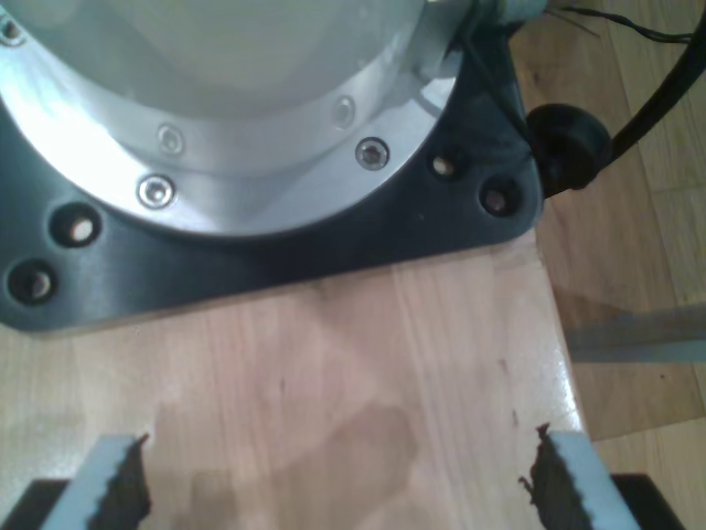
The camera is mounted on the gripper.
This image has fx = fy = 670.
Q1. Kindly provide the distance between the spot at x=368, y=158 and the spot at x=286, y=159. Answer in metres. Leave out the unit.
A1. 0.022

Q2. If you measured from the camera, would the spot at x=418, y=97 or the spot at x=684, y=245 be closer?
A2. spot at x=418, y=97

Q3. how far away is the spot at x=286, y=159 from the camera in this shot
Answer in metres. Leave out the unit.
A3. 0.163

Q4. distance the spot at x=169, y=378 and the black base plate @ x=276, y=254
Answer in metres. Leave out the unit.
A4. 0.042

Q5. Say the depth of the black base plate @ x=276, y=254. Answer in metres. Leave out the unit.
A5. 0.178

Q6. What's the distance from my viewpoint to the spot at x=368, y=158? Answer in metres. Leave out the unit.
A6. 0.172

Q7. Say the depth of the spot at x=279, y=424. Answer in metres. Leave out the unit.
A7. 0.176

